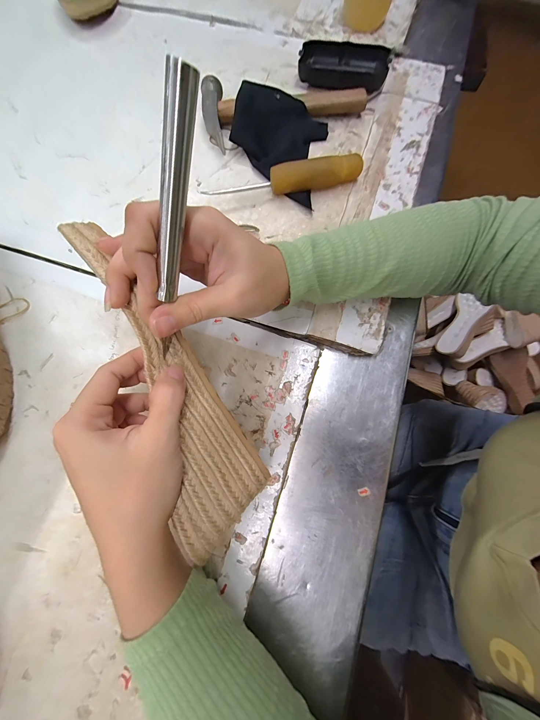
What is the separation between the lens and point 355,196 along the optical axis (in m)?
0.300

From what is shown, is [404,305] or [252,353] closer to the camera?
[252,353]

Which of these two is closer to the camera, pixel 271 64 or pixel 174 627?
pixel 174 627

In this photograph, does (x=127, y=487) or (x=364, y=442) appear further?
(x=364, y=442)

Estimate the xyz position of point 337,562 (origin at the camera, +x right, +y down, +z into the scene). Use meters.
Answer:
(0.058, 0.174, 0.221)

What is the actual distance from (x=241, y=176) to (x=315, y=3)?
34.3 centimetres

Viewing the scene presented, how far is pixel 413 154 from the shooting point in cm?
31.7

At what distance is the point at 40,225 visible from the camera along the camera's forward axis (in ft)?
0.973

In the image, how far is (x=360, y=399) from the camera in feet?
0.843

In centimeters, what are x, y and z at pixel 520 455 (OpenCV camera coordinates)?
(19.2, 7.3, 19.7)

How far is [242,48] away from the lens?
362 mm

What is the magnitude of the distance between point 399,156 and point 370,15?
254 millimetres

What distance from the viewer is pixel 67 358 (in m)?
0.255

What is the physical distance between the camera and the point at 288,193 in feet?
0.972

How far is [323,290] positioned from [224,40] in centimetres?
44.6

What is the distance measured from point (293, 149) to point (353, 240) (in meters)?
0.200

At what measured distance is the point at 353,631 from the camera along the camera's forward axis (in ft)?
0.687

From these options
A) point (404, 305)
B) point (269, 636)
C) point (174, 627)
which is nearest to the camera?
point (174, 627)

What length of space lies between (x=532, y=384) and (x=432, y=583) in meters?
0.809

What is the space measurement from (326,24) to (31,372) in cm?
60.8

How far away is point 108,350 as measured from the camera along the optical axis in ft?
0.847

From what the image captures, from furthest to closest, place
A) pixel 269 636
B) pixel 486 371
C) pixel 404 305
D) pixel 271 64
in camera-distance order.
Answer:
pixel 486 371, pixel 271 64, pixel 404 305, pixel 269 636

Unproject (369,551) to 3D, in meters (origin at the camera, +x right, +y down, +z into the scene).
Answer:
(0.086, 0.165, 0.222)
